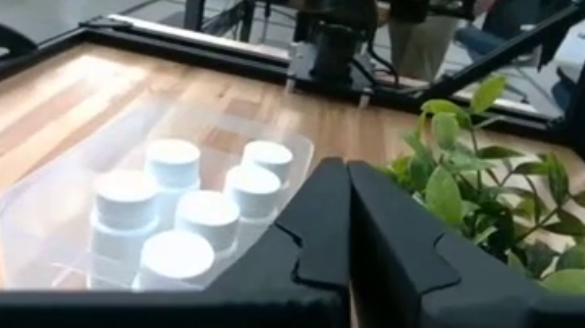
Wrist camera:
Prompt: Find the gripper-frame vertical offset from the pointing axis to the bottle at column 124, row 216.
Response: Down by 0.110m.

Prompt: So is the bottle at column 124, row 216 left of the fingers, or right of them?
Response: Left.

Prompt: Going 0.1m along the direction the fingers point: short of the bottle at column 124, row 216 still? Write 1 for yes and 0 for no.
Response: 1

